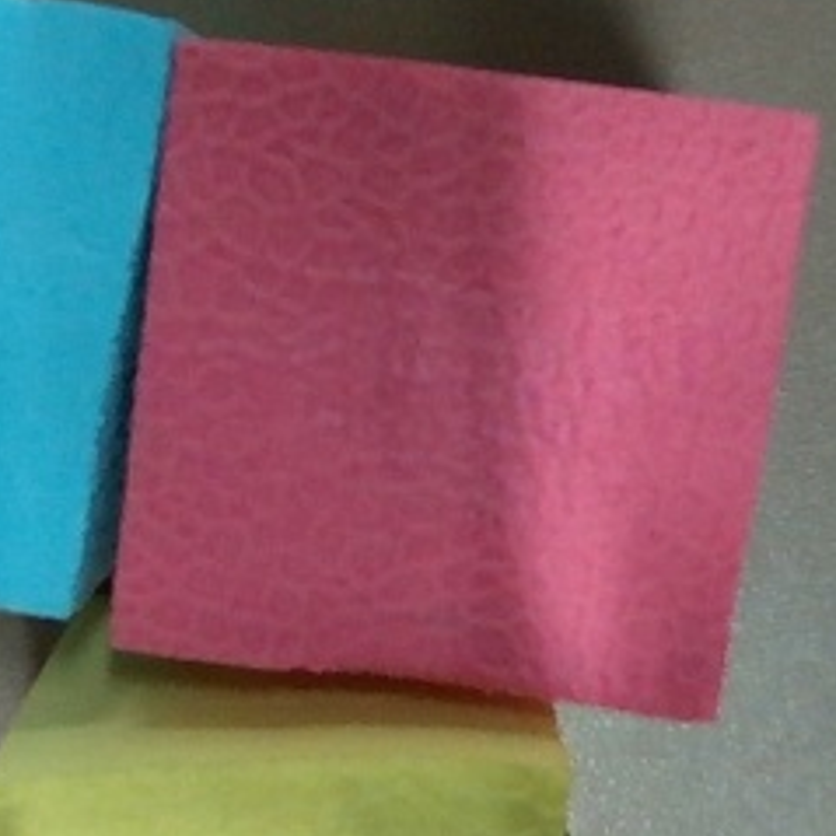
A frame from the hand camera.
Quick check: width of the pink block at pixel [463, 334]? Approximately 6.0 cm.
